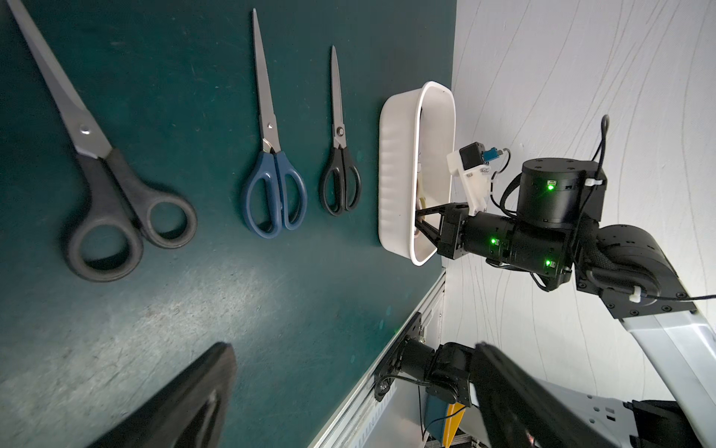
Input: To grab the blue-handled scissors at x=272, y=168, should the gripper head right or left in the camera's view?
Output: left
Input: From the camera's view, if a tape measure were pulled out from the blue-handled scissors at x=272, y=168 to reach the gripper, which way would it extend, right or left?
Output: right
